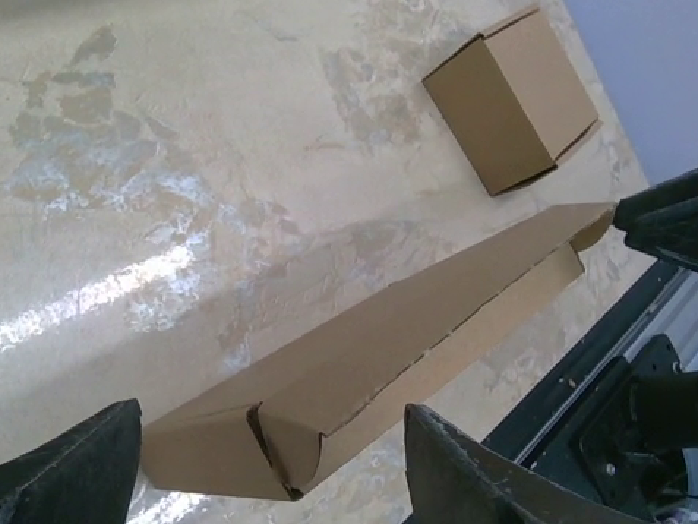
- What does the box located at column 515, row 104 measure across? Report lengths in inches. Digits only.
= 4.5
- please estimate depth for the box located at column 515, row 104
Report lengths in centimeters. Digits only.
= 41.5
